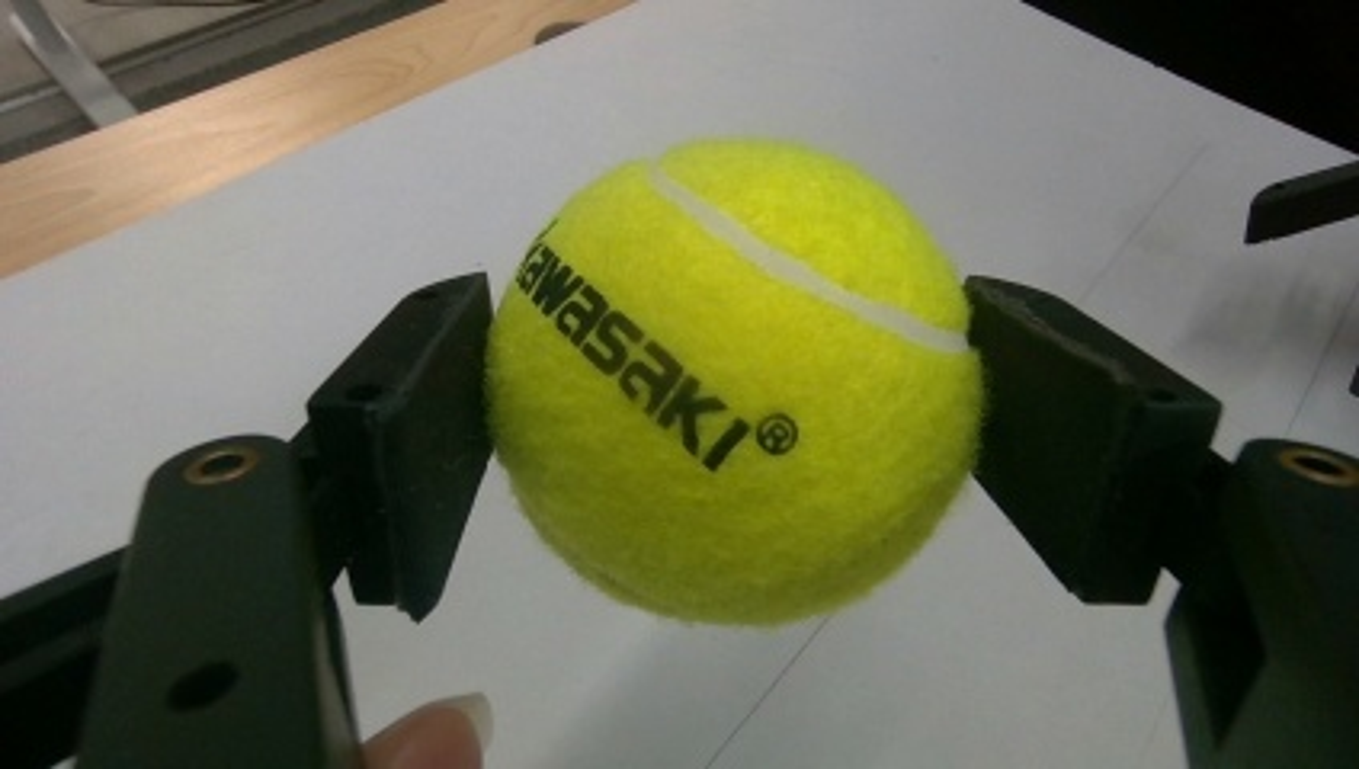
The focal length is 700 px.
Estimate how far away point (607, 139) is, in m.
0.34
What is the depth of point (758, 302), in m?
0.08
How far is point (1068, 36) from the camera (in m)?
0.45
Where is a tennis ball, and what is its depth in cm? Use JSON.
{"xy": [732, 370], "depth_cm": 8.2}
